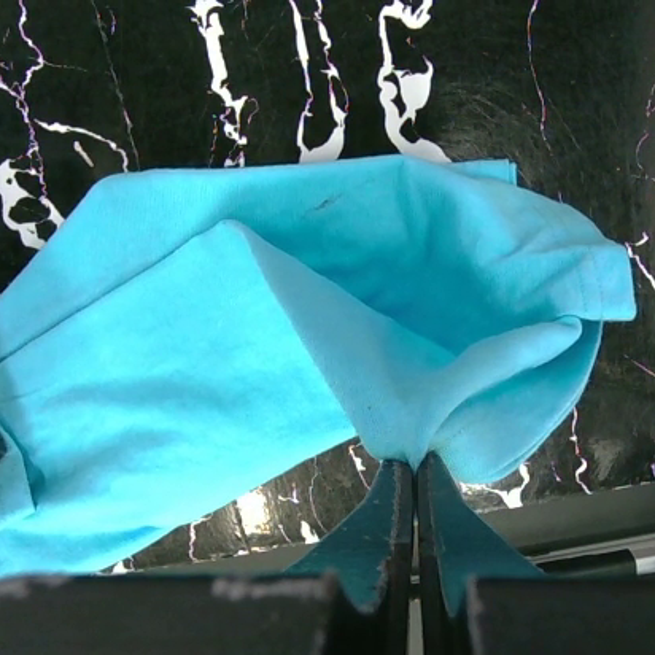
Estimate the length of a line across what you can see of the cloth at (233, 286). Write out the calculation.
Actual size ≈ 13.2 cm
Opposite edges: (205, 170), (278, 473)
Apparent size = √((278 - 205)² + (473 - 170)²) = 312 px
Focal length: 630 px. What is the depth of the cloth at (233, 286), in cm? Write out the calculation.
Depth = focal length × actual size / apparent size = 630 × 13.2 / 312 = 26.7 cm
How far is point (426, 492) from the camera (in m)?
0.116
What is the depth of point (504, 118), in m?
0.262
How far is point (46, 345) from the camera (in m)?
0.274
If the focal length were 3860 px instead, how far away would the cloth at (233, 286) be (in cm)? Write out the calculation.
Depth = focal length × actual size / apparent size = 3860 × 13.2 / 312 = 163.3 cm
